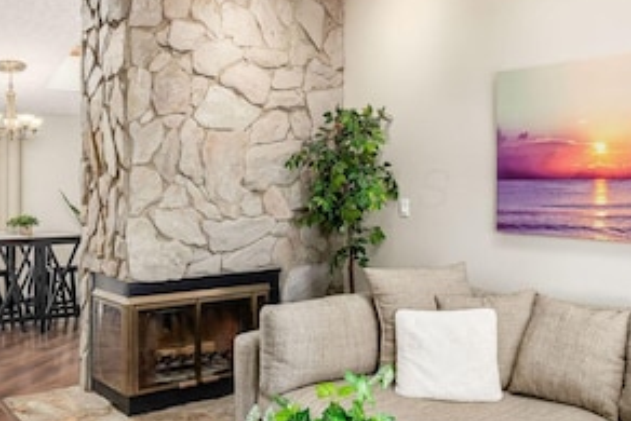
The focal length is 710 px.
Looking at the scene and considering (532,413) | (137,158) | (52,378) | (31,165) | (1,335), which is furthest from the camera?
(31,165)

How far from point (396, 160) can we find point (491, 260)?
857 millimetres

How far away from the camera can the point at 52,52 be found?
20.8 feet

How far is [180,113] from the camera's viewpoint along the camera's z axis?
3911mm

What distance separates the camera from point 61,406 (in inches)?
159

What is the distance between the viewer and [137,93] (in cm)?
375

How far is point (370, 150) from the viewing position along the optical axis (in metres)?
4.00

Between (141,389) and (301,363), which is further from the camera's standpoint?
(141,389)

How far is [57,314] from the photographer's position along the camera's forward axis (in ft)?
21.7

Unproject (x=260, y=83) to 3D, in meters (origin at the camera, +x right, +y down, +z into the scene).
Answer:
(-0.33, -0.77, 4.22)

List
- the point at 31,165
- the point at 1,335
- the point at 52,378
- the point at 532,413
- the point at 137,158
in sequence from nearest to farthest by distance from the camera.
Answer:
the point at 532,413
the point at 137,158
the point at 52,378
the point at 1,335
the point at 31,165

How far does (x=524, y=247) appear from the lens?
3556 mm

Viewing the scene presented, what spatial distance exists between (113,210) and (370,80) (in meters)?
1.73

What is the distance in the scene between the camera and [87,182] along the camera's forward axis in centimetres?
425

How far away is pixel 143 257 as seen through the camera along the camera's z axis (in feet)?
12.5

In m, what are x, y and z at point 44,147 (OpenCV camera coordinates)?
(-2.99, -0.70, 7.77)

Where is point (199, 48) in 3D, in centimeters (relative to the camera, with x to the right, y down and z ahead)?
(-66, -92, 397)

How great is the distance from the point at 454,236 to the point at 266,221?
114 centimetres

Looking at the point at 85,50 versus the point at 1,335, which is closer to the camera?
the point at 85,50

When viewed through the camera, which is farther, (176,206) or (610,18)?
(176,206)

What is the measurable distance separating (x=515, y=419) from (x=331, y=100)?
2.47 metres

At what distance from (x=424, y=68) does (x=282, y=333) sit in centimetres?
182

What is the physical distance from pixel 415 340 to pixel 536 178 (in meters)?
1.06
